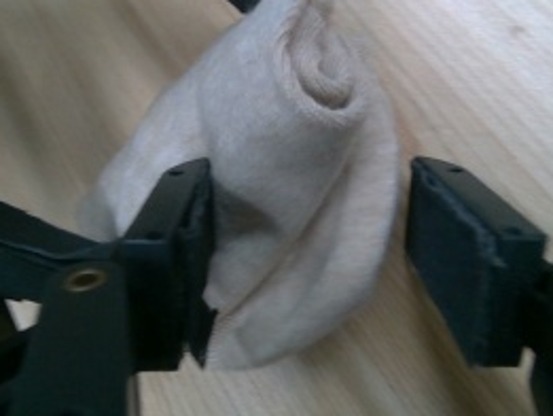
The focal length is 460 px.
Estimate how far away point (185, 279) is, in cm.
6.6
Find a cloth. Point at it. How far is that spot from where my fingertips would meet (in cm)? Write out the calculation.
Where the fingertips would meet: pixel (306, 188), depth ≈ 11.2 cm
Cloth: pixel (276, 109), depth ≈ 7.4 cm
Ahead = object depth − fingertip depth = 7.4 − 11.2 = -3.8 cm
Right of the fingertips ≈ -0.8 cm
Down from the fingertips ≈ -1.5 cm
Distance = √(ahead² + right² + down²) = √((-3.8)² + (-0.8)² + (-1.5)²) = 4.2 cm
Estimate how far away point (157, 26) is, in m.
0.147
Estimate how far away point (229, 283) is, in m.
0.085
